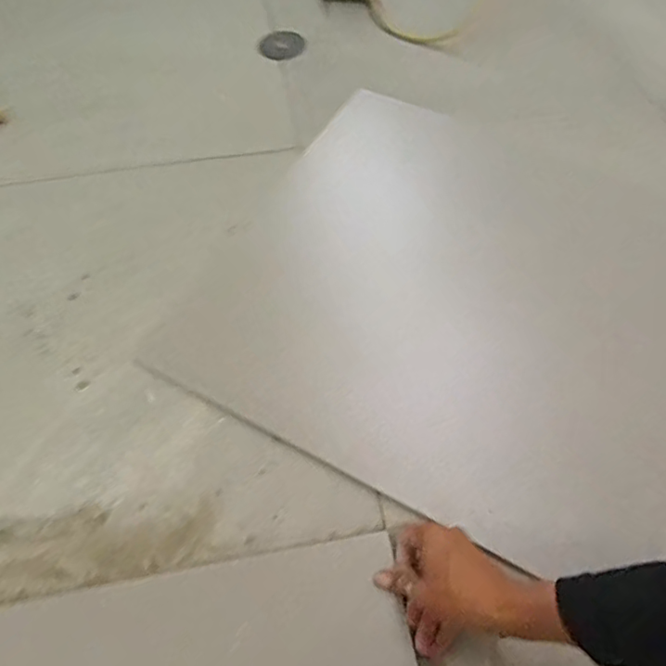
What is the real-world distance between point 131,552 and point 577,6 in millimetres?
1188

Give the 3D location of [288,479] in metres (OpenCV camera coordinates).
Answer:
(-0.049, 0.159, 0.588)

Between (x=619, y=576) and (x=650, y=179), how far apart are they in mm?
691

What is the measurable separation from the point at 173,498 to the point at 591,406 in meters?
0.50

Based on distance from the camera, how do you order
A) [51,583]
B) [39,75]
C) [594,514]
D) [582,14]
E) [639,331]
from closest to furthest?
[51,583]
[594,514]
[639,331]
[39,75]
[582,14]

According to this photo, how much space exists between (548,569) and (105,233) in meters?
0.69

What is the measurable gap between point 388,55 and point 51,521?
95.4 centimetres

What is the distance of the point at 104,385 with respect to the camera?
25.42 inches

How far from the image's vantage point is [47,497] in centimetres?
57.5

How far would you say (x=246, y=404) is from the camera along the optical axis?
0.63m

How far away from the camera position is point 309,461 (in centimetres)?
59.5

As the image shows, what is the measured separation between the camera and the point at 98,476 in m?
0.59

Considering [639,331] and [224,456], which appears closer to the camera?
[224,456]

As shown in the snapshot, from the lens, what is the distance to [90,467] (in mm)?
592

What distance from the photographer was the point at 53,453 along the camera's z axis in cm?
60.2

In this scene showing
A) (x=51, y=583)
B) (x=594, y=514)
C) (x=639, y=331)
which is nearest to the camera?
(x=51, y=583)

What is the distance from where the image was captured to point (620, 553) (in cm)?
57.0

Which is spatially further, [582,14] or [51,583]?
[582,14]

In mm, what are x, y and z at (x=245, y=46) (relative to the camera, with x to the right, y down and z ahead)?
(-164, -534, 1009)

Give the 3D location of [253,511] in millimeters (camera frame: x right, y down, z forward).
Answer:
(-84, 189, 571)

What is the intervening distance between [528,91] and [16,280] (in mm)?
873

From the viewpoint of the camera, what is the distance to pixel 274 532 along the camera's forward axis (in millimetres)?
562

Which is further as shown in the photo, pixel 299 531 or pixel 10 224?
pixel 10 224
